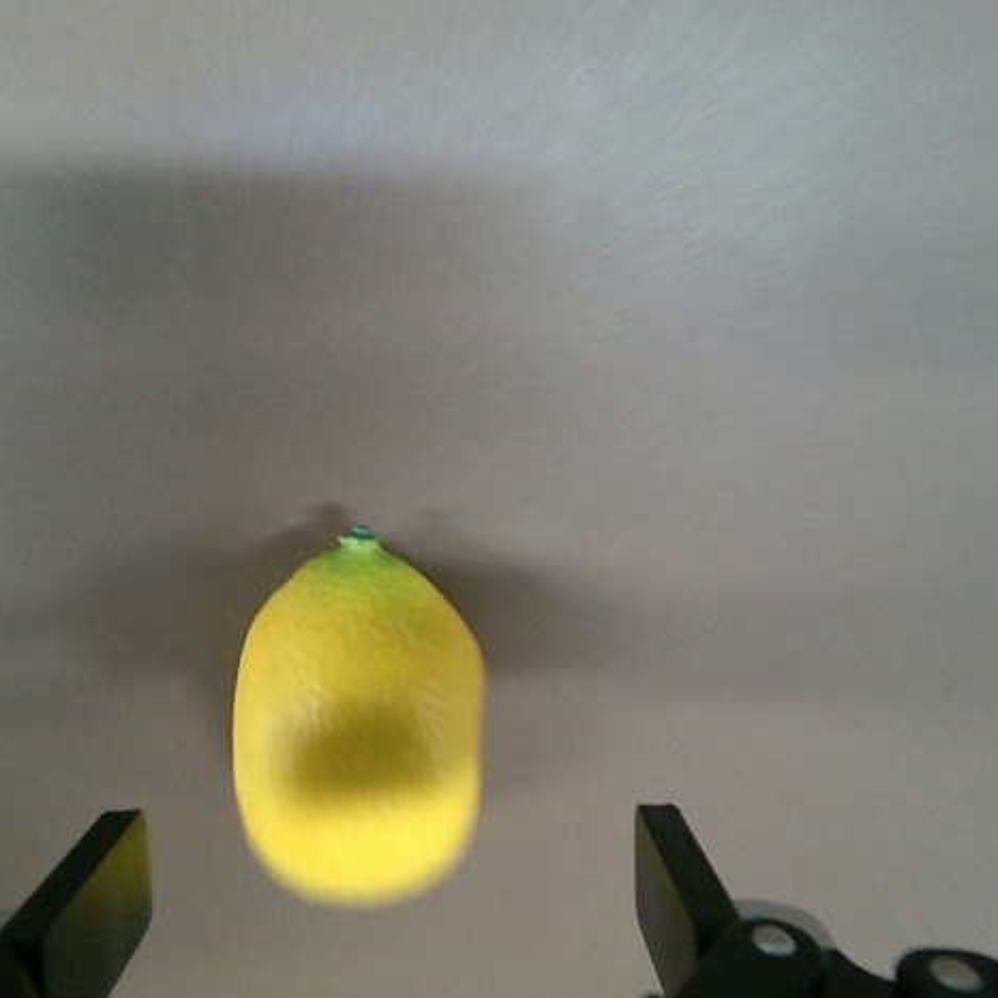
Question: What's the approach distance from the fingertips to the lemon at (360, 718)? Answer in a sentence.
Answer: To be level with the lemon at (360, 718), the gripper must still advance 13 mm.

